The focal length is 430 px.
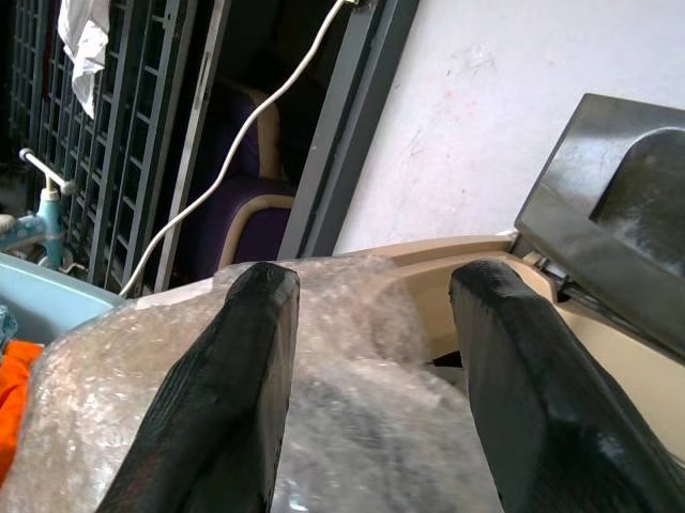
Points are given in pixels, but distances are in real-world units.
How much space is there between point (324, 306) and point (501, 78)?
517 mm

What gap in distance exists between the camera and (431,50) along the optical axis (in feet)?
2.150

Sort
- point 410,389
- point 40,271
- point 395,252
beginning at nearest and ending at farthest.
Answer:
1. point 410,389
2. point 395,252
3. point 40,271

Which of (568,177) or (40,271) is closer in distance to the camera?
(568,177)

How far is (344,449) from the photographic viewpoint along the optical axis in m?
0.143

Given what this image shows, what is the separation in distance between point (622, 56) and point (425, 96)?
0.262 meters

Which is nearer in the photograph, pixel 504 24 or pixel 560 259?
pixel 560 259

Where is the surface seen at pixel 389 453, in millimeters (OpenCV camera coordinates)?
(15, 68, 144)

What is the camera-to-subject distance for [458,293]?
3.97 inches

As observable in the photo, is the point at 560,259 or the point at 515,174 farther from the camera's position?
the point at 515,174

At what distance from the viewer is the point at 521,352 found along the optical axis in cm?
6.5

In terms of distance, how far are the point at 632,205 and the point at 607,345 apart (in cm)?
11.7

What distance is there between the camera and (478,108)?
2.033 feet

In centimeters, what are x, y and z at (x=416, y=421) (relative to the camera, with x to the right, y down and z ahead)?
(2.6, 6.2, 15.6)

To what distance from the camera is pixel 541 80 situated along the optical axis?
1.834 ft

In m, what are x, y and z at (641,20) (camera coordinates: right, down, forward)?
(0.330, -0.255, 0.484)

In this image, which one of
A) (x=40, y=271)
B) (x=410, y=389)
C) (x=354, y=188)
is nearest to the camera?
(x=410, y=389)

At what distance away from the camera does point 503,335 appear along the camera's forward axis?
7.1 cm

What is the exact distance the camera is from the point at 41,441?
0.551ft

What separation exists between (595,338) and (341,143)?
522 millimetres

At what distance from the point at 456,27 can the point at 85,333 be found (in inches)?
24.76

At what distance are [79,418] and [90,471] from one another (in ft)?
0.072

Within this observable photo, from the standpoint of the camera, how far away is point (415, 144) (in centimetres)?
69.5
